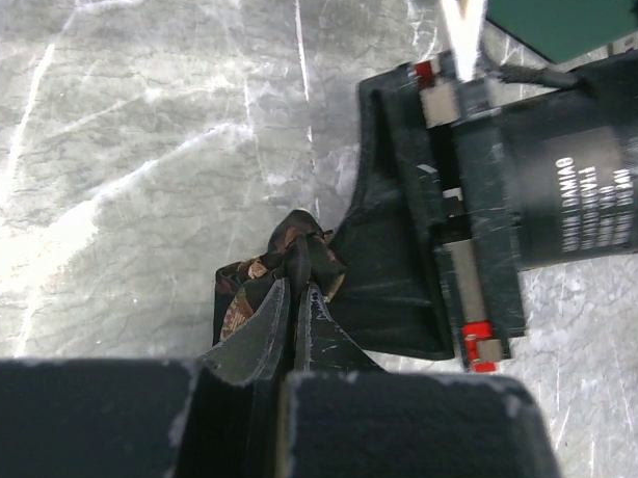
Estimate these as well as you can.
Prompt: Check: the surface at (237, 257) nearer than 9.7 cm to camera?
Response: No

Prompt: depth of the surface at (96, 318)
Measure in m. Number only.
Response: 0.161

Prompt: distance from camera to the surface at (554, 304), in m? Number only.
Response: 0.314

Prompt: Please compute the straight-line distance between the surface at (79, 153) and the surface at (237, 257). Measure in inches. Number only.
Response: 3.1

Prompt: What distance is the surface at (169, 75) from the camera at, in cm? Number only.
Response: 19.1

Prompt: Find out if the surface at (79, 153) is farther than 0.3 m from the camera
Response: No

